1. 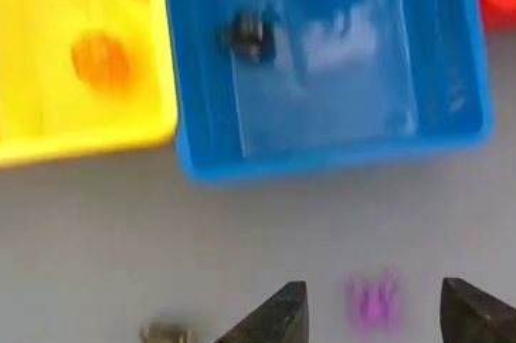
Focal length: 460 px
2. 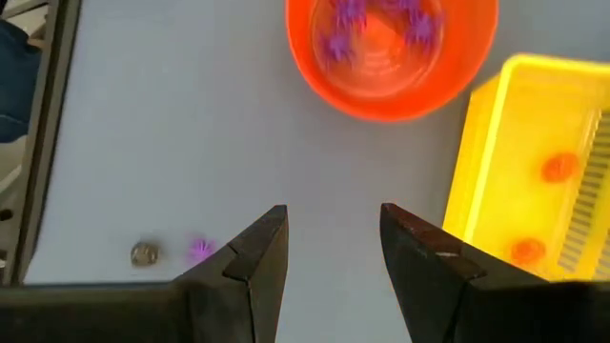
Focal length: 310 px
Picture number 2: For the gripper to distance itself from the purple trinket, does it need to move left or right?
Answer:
right
